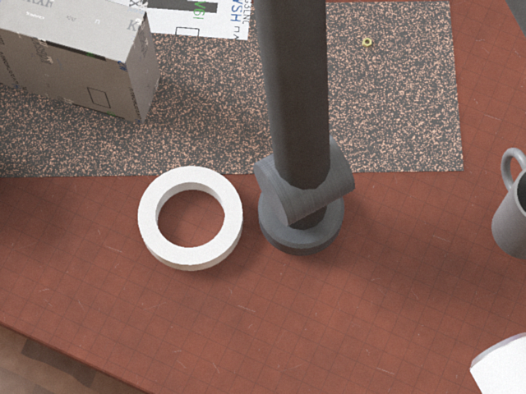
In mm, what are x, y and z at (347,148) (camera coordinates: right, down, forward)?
(95, -54, 1164)

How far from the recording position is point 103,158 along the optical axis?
1.162 m

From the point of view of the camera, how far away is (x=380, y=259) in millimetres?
1120

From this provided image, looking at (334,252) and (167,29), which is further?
(167,29)

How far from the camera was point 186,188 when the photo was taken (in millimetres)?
1143

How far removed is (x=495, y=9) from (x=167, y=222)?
467 millimetres

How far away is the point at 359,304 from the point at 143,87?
0.334 metres

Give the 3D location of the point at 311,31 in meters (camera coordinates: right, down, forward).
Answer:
(0.037, -0.124, 0.770)

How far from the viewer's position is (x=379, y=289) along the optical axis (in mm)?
1109

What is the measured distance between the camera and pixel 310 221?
1.074 metres

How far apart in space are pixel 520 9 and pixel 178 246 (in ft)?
2.370

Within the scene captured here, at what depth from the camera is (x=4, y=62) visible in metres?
1.131

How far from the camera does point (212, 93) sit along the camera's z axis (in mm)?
1189

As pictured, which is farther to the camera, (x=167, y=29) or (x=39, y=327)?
(x=167, y=29)

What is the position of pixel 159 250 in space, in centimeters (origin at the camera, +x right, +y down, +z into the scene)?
(-11.1, 5.8, 109.9)

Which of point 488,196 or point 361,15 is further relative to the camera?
point 361,15

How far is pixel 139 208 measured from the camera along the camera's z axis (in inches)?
43.91

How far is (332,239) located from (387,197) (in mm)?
86

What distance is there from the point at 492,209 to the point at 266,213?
253 mm

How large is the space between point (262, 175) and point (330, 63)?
0.252 metres

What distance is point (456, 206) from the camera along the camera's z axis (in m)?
1.141
